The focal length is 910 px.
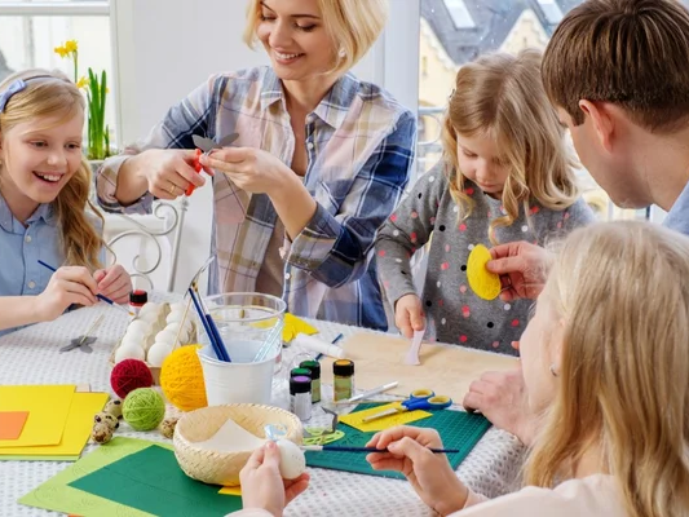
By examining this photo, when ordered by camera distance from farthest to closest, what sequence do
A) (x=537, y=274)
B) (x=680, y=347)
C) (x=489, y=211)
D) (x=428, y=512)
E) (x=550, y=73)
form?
1. (x=489, y=211)
2. (x=537, y=274)
3. (x=550, y=73)
4. (x=428, y=512)
5. (x=680, y=347)

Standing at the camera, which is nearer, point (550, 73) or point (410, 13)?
point (550, 73)

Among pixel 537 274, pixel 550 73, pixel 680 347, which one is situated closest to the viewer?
pixel 680 347

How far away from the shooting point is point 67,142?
6.69 feet

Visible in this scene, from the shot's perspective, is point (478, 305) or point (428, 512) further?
point (478, 305)

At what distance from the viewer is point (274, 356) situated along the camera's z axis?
1307 mm

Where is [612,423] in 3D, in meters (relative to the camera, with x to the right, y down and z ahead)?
(0.27, 0.17, 0.93)

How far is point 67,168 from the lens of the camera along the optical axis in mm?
2028

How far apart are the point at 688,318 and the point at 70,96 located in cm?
153

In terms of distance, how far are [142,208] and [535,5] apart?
1344 millimetres

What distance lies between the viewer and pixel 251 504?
101 centimetres

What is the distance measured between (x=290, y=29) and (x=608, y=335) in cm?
120

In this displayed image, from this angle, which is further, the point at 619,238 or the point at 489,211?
the point at 489,211

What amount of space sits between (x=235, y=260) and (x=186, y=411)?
79 cm

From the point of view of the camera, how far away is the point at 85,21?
3032 millimetres

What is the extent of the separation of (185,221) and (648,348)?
7.15 feet

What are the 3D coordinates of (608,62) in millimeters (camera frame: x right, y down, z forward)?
(361, -268, 1246)

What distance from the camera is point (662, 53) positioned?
123cm

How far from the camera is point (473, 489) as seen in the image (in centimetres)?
116

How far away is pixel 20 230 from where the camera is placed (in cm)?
201

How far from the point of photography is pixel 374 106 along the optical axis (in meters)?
2.08

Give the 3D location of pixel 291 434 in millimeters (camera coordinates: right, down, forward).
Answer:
(-67, 224, 1153)

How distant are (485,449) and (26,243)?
1.22m
